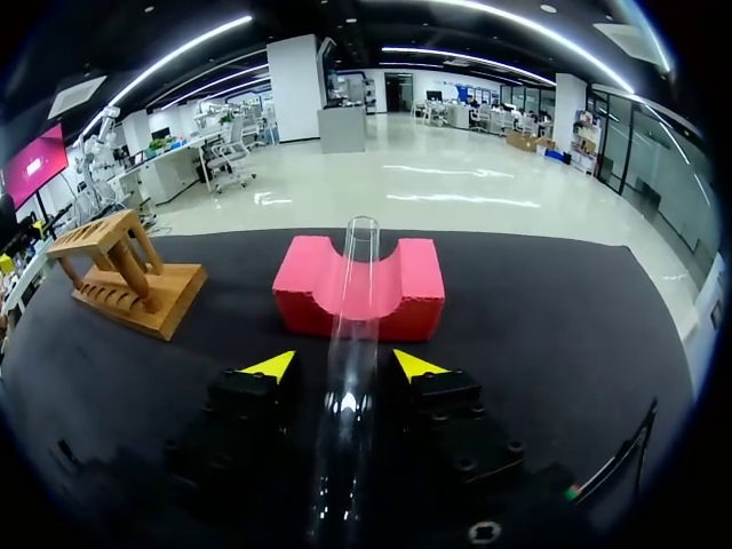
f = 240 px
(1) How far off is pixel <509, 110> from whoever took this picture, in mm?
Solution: 4425 millimeters
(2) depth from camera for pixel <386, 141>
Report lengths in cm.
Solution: 371 centimeters
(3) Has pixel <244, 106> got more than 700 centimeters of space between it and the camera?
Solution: no
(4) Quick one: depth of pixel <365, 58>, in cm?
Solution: 449 centimeters
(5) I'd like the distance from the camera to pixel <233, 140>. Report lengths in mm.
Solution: 2514 millimeters
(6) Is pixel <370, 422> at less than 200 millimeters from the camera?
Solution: yes
